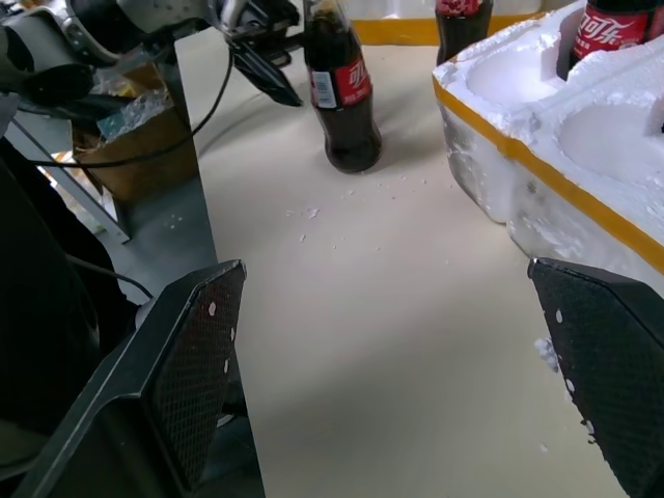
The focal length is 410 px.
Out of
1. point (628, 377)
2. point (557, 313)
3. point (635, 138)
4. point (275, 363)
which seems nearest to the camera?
point (628, 377)

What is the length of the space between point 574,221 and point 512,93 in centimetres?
13.2

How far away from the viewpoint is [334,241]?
1.183 ft

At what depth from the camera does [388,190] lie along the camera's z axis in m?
0.38

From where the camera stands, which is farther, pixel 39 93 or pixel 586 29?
pixel 39 93

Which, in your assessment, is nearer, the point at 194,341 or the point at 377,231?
the point at 194,341

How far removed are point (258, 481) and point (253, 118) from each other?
0.40 metres

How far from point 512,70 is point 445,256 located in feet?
0.49

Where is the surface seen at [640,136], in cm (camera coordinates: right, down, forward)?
(19.0, -6.8, 24.3)

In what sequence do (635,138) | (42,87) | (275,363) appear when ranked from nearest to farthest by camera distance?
1. (635,138)
2. (275,363)
3. (42,87)

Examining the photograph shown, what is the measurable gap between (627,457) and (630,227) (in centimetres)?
15.6

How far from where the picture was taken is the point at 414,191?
0.37 meters

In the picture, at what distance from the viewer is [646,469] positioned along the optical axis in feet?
0.21

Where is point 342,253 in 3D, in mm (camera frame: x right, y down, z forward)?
(14, 4, 349)

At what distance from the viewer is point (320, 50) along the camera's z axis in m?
0.32

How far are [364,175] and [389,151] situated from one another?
1.54 inches

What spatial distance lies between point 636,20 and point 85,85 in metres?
0.45

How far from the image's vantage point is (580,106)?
244mm

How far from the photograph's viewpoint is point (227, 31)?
35.3 centimetres

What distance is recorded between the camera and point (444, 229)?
33.8 centimetres

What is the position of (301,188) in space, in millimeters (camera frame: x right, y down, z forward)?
(-25, -61, 411)

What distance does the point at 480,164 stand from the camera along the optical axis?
28.5 centimetres

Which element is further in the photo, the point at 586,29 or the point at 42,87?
the point at 42,87
